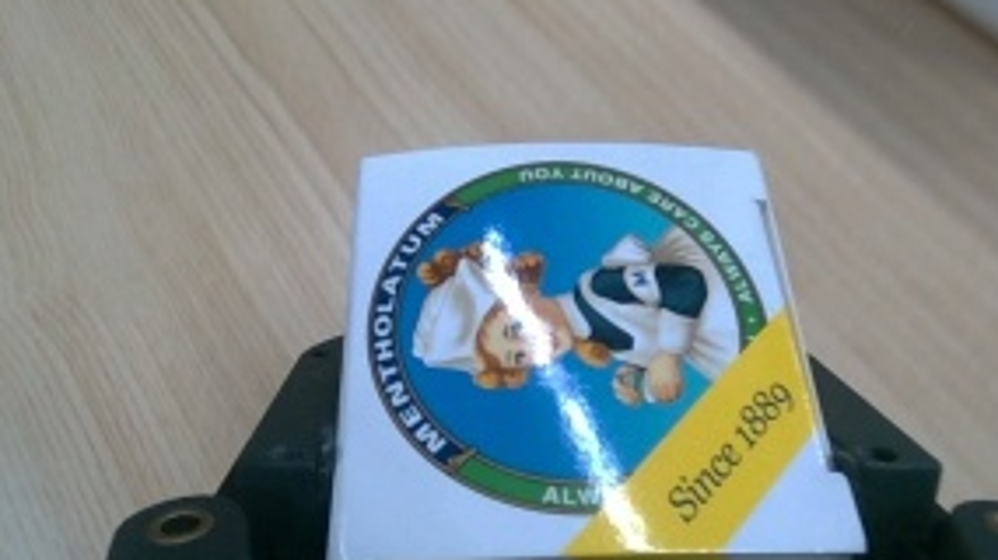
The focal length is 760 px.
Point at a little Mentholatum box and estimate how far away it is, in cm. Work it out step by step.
Location: (583, 477)
Opposite edges: (341, 404), (814, 404)
Apparent size = 814 - 341 = 473 px
Actual size ≈ 4.2 cm
Depth = focal length · actual size / apparent size = 760 · 4.2 / 473 = 6.7 cm
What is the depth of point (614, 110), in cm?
18.1
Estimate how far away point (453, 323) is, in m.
0.071
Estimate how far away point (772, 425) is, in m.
0.067
